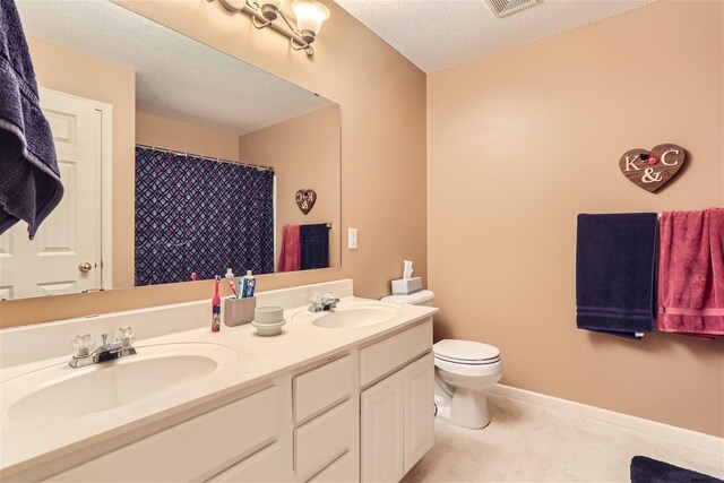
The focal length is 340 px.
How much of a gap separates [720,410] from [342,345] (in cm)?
216

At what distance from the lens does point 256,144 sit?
4.99 ft

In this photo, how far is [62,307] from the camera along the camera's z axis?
1.02 m

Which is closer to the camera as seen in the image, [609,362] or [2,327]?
[2,327]

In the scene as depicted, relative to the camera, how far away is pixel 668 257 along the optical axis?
1856 mm

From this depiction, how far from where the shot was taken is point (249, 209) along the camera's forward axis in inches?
59.7

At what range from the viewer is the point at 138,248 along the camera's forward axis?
1.16 meters

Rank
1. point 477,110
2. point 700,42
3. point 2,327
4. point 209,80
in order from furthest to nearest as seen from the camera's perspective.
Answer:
point 477,110 → point 700,42 → point 209,80 → point 2,327

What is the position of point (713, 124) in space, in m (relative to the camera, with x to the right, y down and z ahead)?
(1.86, -0.62, 1.82)

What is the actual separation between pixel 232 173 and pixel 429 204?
1.75 meters

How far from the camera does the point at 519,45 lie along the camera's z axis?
7.80ft

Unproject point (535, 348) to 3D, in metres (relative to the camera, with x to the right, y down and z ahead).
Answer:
(1.20, 0.74, 2.36)

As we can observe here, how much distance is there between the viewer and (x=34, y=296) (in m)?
0.97

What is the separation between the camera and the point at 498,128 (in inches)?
97.6

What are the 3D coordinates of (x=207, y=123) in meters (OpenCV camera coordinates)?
(-0.62, -0.47, 1.37)

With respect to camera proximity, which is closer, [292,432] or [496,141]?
[292,432]

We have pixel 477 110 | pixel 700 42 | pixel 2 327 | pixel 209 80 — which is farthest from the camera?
pixel 477 110

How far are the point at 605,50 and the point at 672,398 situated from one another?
209cm

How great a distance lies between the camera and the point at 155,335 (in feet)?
3.80

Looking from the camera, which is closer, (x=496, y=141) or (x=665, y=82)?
(x=665, y=82)

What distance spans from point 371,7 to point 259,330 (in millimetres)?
1878

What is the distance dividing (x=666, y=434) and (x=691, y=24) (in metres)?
2.28

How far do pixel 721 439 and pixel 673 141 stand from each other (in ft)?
5.30
